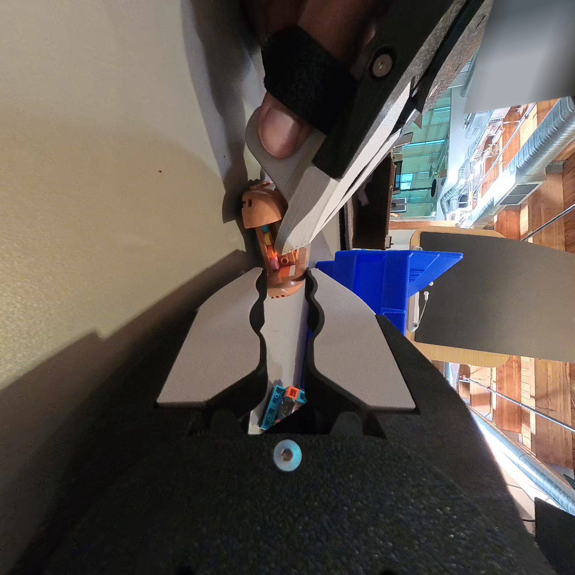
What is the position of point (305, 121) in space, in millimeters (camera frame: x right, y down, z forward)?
(8, -71, 104)

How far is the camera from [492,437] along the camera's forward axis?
366.6 centimetres

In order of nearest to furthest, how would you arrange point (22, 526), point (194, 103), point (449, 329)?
point (22, 526) < point (194, 103) < point (449, 329)

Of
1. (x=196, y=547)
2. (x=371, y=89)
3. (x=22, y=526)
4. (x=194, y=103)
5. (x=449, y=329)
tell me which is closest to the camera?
(x=196, y=547)

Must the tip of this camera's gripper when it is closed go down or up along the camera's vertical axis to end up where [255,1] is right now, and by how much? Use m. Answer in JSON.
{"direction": "up", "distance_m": 0.122}

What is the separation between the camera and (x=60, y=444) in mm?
67

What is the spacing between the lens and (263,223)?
12.9cm

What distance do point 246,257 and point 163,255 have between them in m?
0.060

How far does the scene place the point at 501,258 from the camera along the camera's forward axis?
609 millimetres

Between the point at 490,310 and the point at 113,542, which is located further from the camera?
the point at 490,310

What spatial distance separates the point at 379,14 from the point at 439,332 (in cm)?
64.2

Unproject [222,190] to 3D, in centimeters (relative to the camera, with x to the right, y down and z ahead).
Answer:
(-3.3, -5.0, 12.4)

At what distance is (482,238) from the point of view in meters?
0.615

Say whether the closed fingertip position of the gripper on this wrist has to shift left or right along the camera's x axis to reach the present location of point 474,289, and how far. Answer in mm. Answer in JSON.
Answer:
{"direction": "right", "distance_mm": 464}

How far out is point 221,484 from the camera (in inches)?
1.79

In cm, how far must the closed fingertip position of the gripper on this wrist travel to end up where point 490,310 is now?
67.4

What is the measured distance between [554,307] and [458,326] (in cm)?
26.2

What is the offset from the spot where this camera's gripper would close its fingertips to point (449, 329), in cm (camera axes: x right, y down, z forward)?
(39.6, 11.2, 44.4)

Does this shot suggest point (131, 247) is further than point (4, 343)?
Yes

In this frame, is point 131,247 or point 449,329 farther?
point 449,329

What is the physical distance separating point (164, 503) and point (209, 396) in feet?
0.076

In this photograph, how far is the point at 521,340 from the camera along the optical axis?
586 millimetres

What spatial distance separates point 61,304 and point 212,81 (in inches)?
4.48

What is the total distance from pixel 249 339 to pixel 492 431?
5.307 metres

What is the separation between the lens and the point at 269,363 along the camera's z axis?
19.4 centimetres

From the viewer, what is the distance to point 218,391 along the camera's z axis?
0.065m

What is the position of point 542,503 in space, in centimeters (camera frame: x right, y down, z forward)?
(57.0, 48.3, 53.9)
